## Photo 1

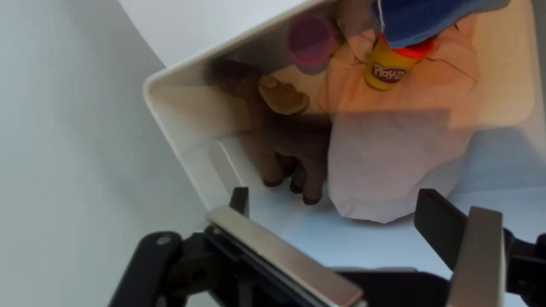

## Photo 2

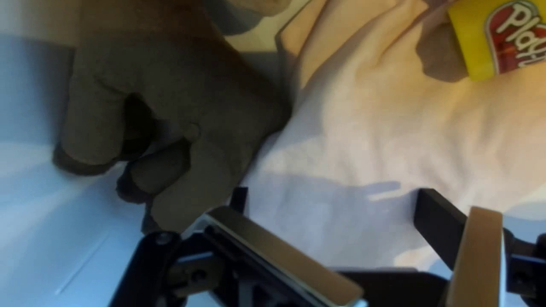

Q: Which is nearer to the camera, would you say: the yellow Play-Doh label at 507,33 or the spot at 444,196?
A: The yellow Play-Doh label at 507,33 sits closer.
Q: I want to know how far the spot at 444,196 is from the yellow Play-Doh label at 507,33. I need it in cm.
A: 7.9 cm
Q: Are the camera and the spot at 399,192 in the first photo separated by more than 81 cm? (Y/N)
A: N
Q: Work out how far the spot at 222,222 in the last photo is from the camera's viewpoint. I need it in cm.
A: Around 10.6 cm.
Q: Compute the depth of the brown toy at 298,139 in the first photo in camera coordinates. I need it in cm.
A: I'd say 39.5 cm.
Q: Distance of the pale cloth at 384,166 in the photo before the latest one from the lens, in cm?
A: The pale cloth at 384,166 in the photo before the latest one sits about 34.9 cm away.
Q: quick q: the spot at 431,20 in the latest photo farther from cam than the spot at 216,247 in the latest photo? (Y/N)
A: Y
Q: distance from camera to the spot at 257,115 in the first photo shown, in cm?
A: Looks like 39.2 cm.
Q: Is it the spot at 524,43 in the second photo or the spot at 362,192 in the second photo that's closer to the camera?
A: The closer one is the spot at 524,43 in the second photo.
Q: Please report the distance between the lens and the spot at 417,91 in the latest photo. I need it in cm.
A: That's 15.9 cm.
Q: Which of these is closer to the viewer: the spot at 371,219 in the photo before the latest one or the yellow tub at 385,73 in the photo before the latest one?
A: The yellow tub at 385,73 in the photo before the latest one is closer to the camera.
